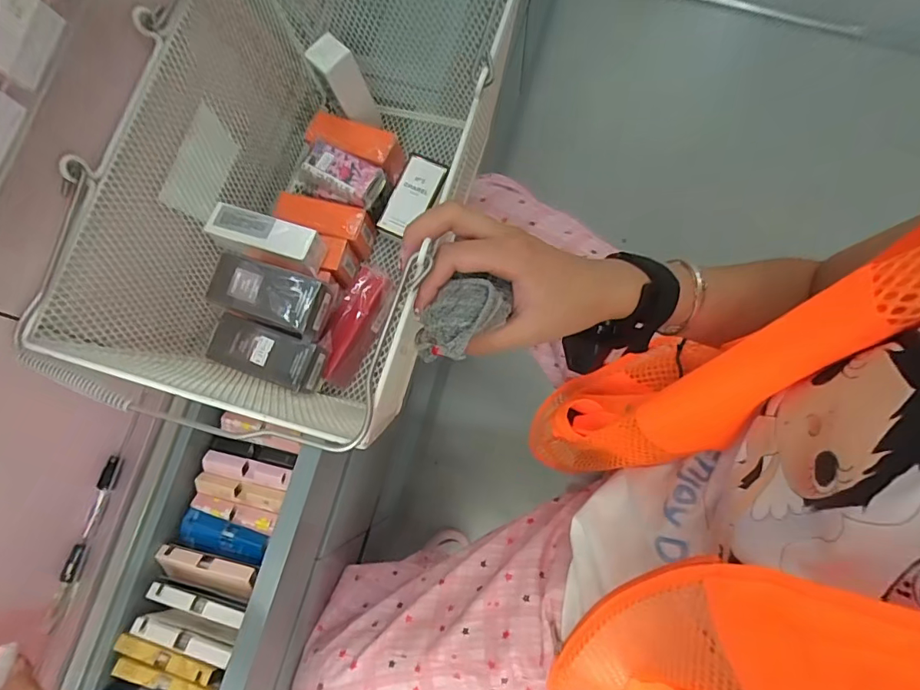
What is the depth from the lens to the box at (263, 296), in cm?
38.0
